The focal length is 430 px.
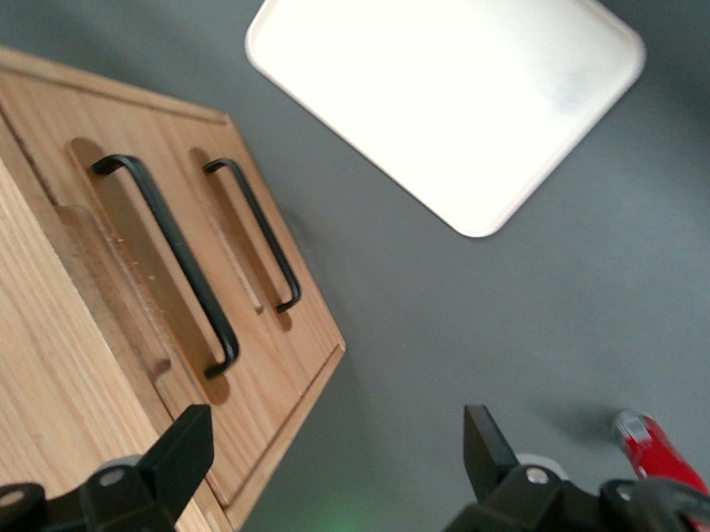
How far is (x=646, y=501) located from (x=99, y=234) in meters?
0.300

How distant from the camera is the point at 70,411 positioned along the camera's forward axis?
26.2 centimetres

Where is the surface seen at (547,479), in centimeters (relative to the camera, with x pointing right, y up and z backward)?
(4.1, -4.7, -9.3)

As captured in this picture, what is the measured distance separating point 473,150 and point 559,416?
356mm

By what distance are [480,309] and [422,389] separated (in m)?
0.137

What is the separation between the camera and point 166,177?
1.198ft

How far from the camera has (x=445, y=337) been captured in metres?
0.555

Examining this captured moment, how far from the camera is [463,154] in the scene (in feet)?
1.639

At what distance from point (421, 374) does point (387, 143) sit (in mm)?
302

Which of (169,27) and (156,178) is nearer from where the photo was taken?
(156,178)

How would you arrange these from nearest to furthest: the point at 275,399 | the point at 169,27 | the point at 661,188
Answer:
the point at 275,399 → the point at 661,188 → the point at 169,27

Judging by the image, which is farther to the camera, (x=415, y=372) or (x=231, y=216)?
(x=415, y=372)

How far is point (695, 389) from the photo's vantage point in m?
0.507

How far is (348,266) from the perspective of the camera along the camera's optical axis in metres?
0.560

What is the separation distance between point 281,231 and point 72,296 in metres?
0.319

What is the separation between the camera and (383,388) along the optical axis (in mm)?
589

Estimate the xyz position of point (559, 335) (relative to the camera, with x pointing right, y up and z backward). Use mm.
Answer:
(246, -85, -525)

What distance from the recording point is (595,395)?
0.532 meters

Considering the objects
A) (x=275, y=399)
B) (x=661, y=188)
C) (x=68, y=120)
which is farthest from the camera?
(x=661, y=188)

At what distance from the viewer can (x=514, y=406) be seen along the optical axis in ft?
1.824

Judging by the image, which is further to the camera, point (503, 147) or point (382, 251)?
point (382, 251)

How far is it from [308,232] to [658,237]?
413 millimetres

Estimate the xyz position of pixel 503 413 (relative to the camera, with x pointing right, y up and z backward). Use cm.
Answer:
(18.8, -19.5, -56.1)
